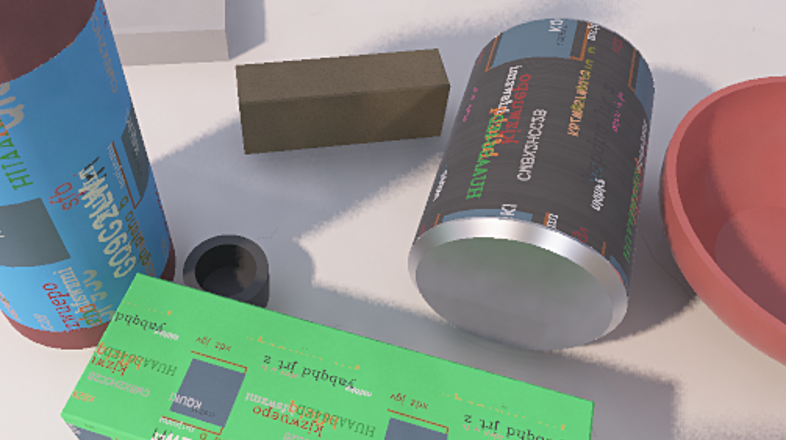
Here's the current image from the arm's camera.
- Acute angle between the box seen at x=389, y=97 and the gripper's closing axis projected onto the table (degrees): 8
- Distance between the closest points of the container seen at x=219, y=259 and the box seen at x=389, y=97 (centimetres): 6
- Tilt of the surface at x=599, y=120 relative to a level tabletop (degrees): 20
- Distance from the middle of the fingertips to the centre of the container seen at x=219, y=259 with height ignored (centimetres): 11
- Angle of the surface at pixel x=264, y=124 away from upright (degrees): 0
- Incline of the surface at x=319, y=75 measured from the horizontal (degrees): 0
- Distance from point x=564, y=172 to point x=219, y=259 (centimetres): 13
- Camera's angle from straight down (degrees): 36
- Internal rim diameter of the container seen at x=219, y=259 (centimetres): 2
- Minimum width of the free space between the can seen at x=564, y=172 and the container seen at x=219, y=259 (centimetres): 5
